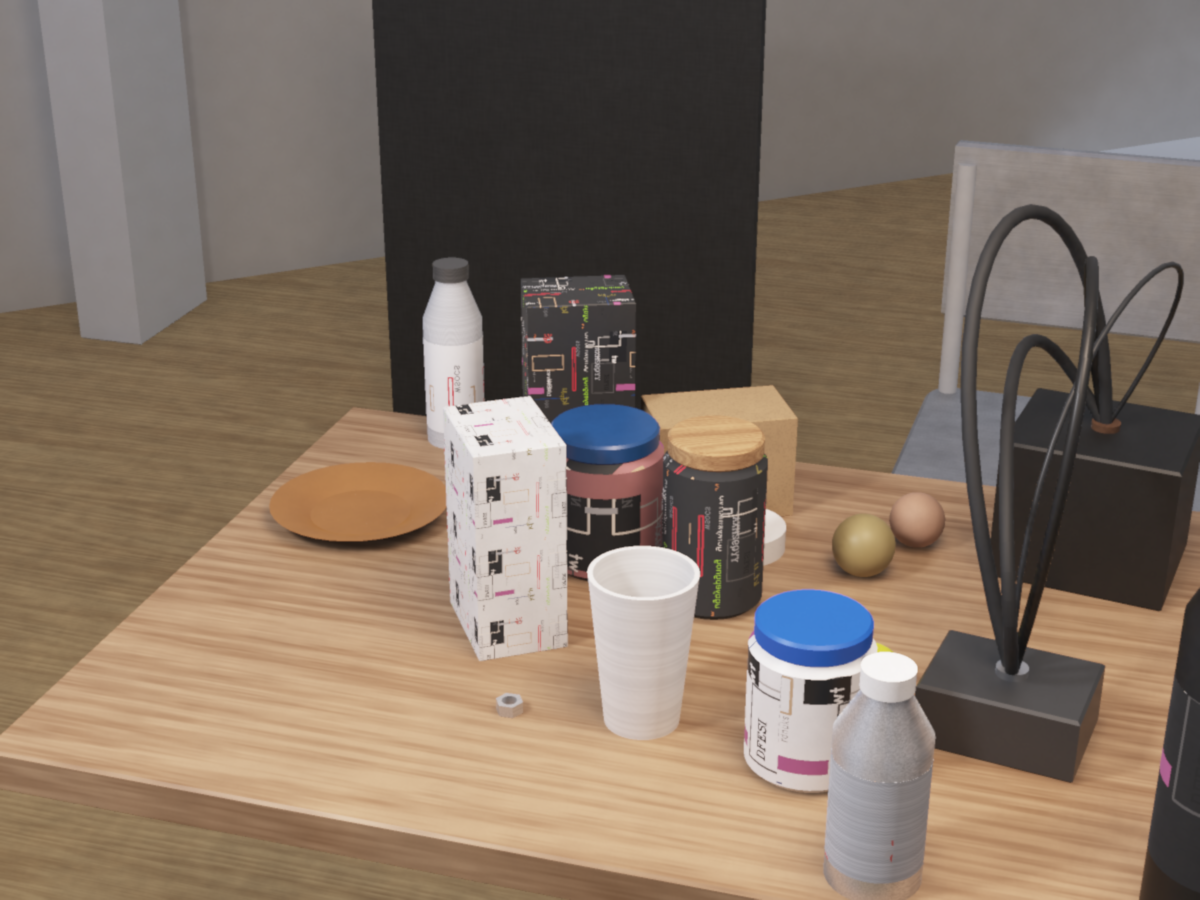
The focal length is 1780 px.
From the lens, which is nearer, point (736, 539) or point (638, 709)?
point (638, 709)

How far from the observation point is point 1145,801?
108.0 cm

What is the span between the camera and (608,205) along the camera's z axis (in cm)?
331.7

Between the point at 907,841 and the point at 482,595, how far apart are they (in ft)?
1.173

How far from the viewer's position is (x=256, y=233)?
15.117 feet

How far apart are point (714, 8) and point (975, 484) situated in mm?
2152

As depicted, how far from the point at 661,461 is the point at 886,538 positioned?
0.578 feet

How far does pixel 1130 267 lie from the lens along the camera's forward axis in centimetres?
258.7

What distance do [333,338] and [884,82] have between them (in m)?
2.011

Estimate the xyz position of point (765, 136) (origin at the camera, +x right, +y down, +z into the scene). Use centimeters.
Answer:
(48.4, -91.6, 519.0)

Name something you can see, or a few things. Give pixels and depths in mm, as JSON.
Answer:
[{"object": "box", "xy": [506, 526], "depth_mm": 1190}, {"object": "cup", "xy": [642, 636], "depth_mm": 1098}]

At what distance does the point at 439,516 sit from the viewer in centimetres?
142.9

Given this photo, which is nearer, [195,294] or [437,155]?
[437,155]

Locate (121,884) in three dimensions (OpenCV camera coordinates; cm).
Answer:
(-64.2, 58.3, 238.1)

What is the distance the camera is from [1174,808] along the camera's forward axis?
36.90 inches

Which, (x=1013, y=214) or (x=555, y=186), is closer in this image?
(x=1013, y=214)

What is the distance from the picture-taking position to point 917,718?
3.150 feet

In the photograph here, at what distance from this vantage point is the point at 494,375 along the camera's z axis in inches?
139.06
